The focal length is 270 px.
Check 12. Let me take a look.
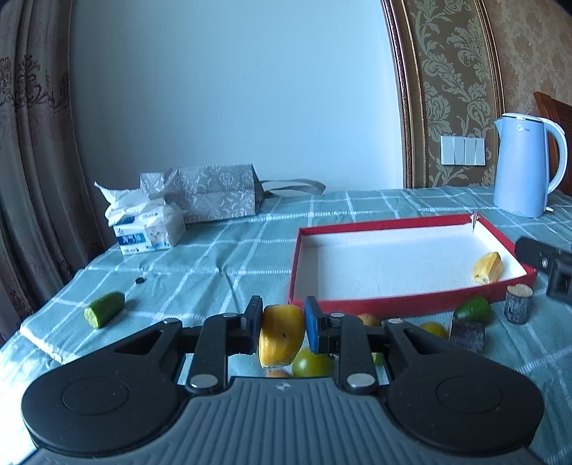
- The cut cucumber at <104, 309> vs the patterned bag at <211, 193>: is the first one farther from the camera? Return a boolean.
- False
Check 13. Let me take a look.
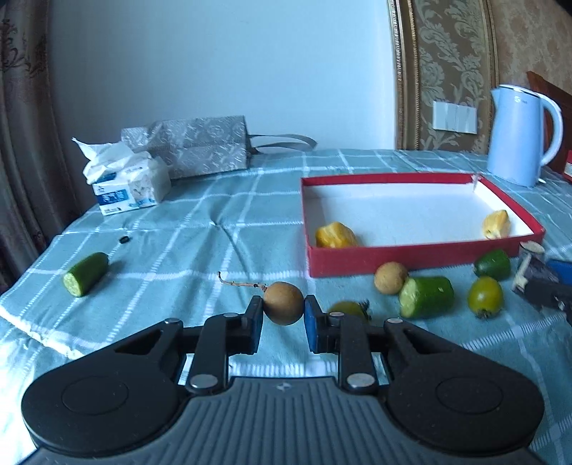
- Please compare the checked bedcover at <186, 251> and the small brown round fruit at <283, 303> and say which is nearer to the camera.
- The small brown round fruit
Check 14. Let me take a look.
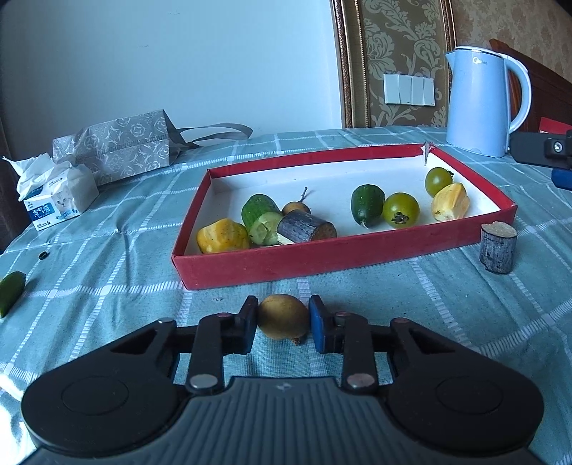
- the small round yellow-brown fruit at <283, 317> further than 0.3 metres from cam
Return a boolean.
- False
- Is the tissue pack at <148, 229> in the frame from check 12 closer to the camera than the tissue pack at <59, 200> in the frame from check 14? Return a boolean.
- False
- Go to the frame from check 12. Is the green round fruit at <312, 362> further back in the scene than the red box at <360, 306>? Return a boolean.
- False
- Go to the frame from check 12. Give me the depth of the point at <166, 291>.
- 0.365 metres
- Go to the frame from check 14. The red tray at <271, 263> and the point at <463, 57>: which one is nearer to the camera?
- The red tray at <271, 263>
